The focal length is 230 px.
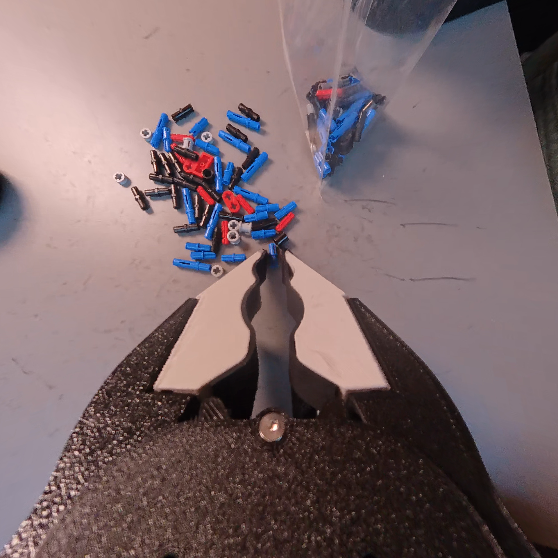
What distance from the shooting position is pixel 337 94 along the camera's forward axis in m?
0.135

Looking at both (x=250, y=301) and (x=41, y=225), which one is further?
(x=41, y=225)

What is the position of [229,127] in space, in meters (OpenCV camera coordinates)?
(-0.034, -0.103, 0.160)

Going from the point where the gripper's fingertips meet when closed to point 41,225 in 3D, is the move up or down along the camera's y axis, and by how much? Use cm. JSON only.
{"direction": "up", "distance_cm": 2.1}

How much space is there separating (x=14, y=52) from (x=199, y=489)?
0.975 feet

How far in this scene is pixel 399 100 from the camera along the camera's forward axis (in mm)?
170

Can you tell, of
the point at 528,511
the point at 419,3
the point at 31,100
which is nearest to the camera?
the point at 419,3

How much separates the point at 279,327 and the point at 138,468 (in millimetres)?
108

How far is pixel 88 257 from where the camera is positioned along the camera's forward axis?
0.502 ft

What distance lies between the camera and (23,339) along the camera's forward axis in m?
0.146

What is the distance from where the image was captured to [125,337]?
147mm

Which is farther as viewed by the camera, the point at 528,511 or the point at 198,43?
the point at 198,43

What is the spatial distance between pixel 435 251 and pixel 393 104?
11.1 centimetres

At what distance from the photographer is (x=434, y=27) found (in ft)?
0.484

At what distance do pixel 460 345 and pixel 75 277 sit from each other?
0.251 m

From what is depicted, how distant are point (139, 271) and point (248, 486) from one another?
14.5cm

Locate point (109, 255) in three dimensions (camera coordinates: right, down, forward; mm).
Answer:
(-111, -16, 154)

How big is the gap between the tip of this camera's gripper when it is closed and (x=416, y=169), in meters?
0.115

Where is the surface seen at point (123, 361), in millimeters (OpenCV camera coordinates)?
(-47, 25, 71)

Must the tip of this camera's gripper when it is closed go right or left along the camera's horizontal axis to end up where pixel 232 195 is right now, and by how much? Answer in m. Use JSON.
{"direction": "left", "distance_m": 0.031}

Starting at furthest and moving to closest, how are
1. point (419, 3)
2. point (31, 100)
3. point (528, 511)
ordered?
1. point (31, 100)
2. point (528, 511)
3. point (419, 3)

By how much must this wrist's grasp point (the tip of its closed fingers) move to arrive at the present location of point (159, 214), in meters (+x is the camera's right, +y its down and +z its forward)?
(-0.081, -0.029, 0.005)

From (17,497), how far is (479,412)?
0.909 feet

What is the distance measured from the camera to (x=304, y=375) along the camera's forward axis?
0.233 ft

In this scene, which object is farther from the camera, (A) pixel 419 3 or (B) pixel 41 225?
(B) pixel 41 225

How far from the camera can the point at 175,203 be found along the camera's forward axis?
154mm

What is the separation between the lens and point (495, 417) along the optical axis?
0.143m
